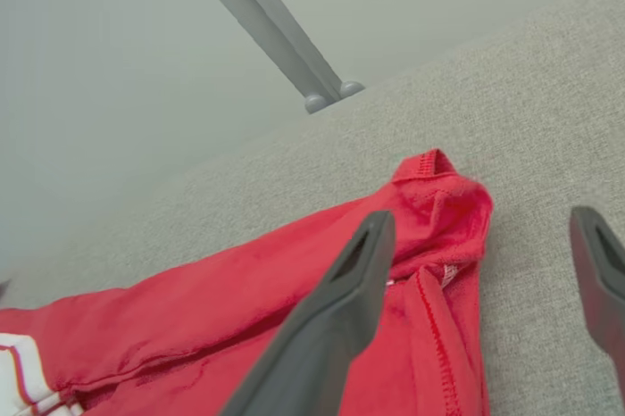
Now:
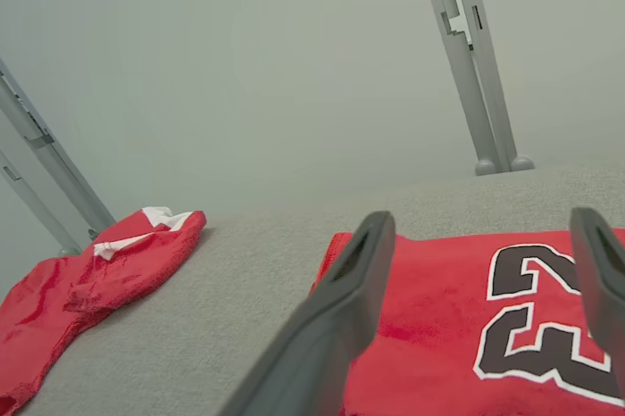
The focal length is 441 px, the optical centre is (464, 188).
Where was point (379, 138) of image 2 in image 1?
[187, 105]
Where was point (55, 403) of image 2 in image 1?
out of view
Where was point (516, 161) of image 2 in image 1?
[343, 87]
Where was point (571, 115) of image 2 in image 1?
[377, 20]
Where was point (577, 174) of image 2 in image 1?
[346, 108]
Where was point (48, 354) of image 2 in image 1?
out of view
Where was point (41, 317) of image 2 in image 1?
out of view
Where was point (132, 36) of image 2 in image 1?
out of view
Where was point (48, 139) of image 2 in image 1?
out of view
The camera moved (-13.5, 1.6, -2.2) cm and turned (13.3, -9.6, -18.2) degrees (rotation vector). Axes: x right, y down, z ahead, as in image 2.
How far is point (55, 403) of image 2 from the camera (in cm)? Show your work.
Match in image 1: out of view, so can't triangulate
Estimated depth ≈ 32.8 cm
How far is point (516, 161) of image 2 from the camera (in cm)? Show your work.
Match in image 1: (343, 87)
Lens distortion: small
Without the rotation = (343, 87) rotated by (-13.3, 9.6, 18.2) degrees = (441, 172)
Parallax in x = 441 - 516 = -75 px
Pixels from centre = 441 - 464 = -23 px
Depth = (focal length · move right - pixels from centre · move ahead) / parallax = (441 · (-13.5) - (-23) · (-2.2)) / (-75) = (-5953.5 - 50.6) / (-75) = -6004.1 / (-75) = 80.1 cm
